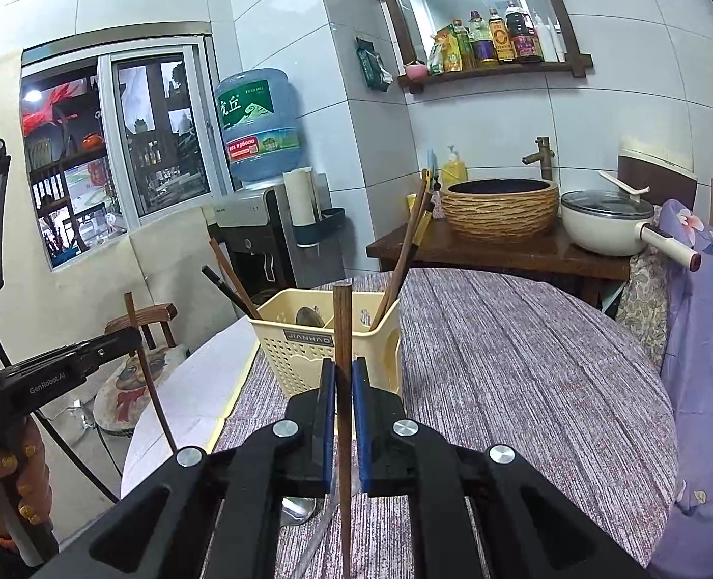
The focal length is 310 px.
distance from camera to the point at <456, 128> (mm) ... 1065
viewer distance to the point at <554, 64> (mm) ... 664
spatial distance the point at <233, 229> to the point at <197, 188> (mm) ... 264
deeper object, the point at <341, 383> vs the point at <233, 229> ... point at <233, 229>
